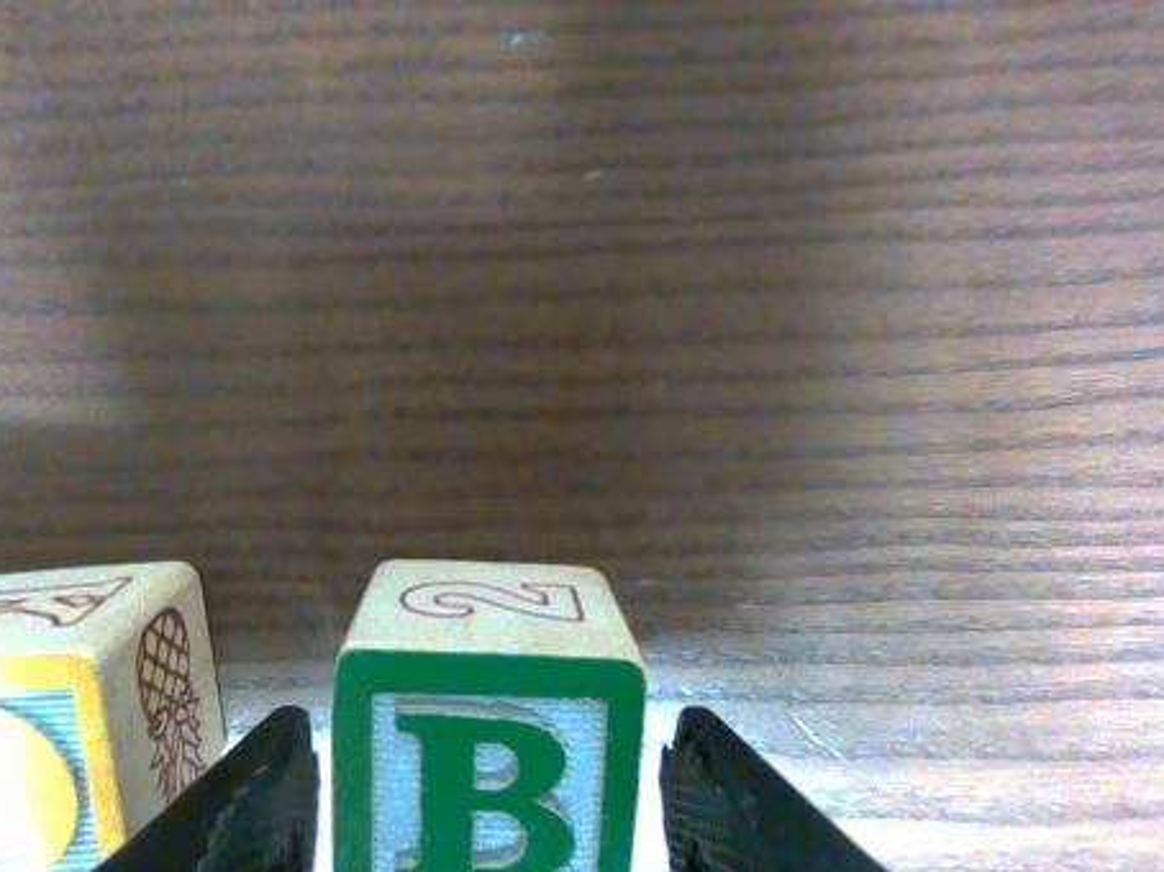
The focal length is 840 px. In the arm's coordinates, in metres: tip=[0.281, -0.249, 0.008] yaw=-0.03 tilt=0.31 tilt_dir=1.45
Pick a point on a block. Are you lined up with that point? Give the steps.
Block: at (490, 688)
Going straight down, the gripper lands at: (474, 757)
Offset right in the picture: about 0.001 m
Offset up in the picture: about 0.014 m
Picture right, in the arm's axes = (cos(yaw), sin(yaw)) = (cos(-0.03), sin(-0.03)) = (1.000, -0.030)
Picture up, in the arm's axes = (-sin(yaw), cos(yaw)) = (0.030, 1.000)
Move = offset right * picture right + offset up * picture up = 0.001 * (1.000, -0.030) + 0.014 * (0.030, 1.000) = (0.001, 0.014) m
Target = tip + move = (0.281, -0.249) + (0.001, 0.014) = (0.282, -0.235) m
Length of the move = sqrt(0.001^2 + 0.014^2) = 0.014 m
Lined up (within 0.02 m)? 0.014 < 0.02, so yes
